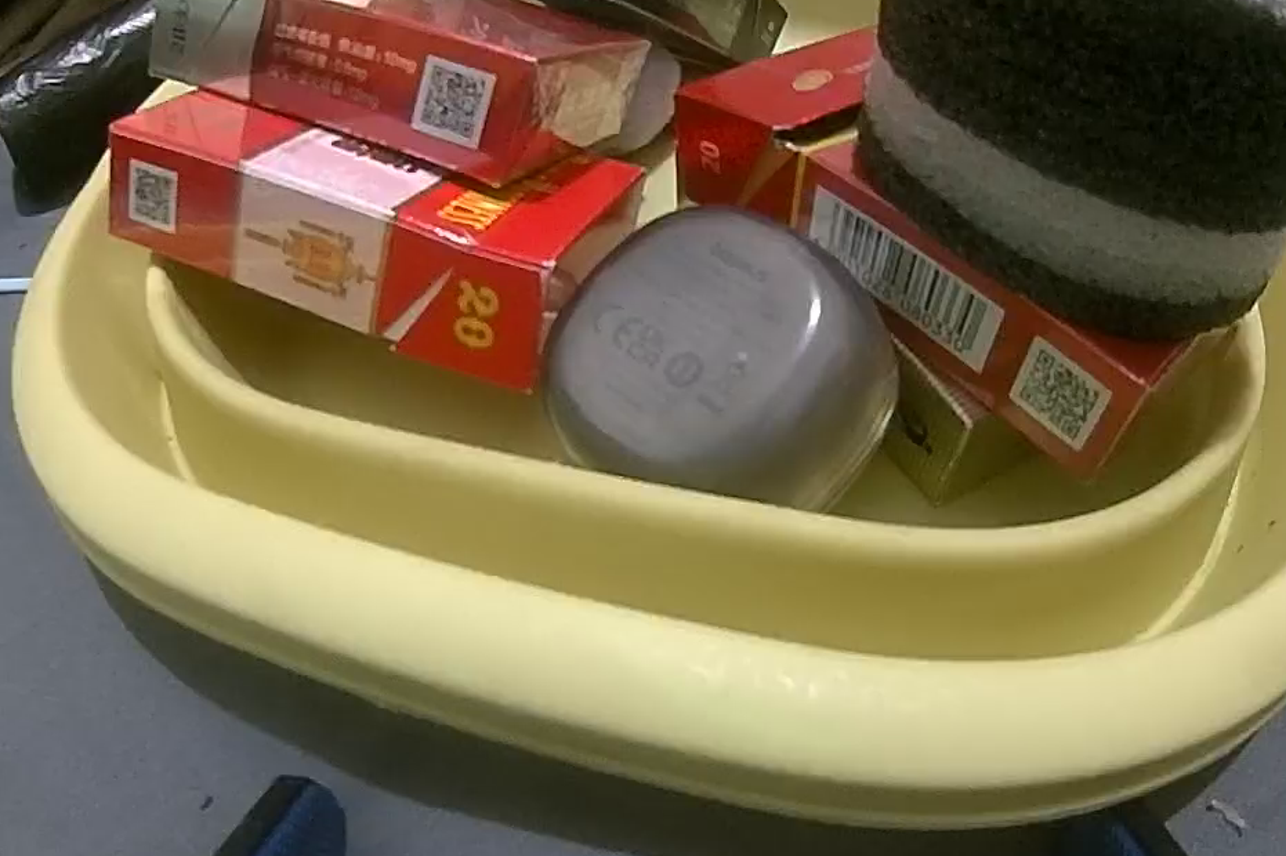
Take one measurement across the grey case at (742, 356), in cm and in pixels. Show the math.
True size ≈ 4.9 cm
Endpoints: (555, 318), (899, 388)
Size in pixels = √((899 - 555)² + (388 - 318)²) = 351 px
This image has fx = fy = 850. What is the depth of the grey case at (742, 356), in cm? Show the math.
Depth = focal length · true size / size in pixels = 850 · 4.9 / 351 = 11.9 cm
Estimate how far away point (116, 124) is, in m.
0.111
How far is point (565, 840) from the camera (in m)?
0.107
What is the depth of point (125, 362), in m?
0.122
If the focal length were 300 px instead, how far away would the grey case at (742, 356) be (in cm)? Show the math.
Depth = focal length · true size / size in pixels = 300 · 4.9 / 351 = 4.2 cm
